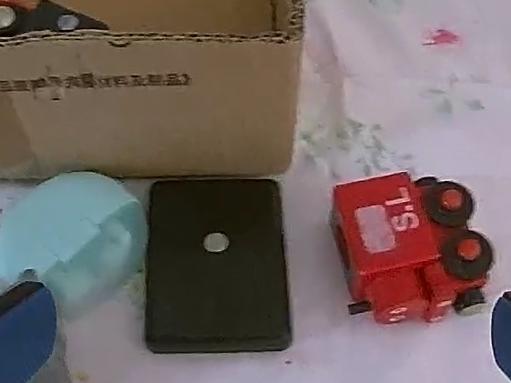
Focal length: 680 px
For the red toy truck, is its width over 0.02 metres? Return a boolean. true
